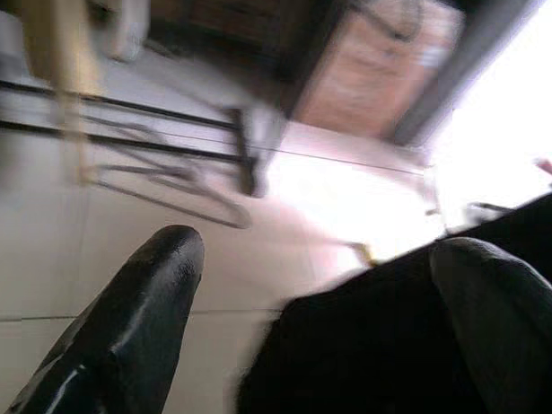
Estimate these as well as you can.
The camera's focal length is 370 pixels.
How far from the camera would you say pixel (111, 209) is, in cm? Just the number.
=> 86.8
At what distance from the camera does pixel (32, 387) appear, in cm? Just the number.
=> 5.5
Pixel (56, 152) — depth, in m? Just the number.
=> 0.900
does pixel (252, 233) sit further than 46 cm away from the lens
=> Yes.
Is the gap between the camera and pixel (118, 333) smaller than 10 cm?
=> Yes.
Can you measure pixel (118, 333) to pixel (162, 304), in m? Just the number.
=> 0.013
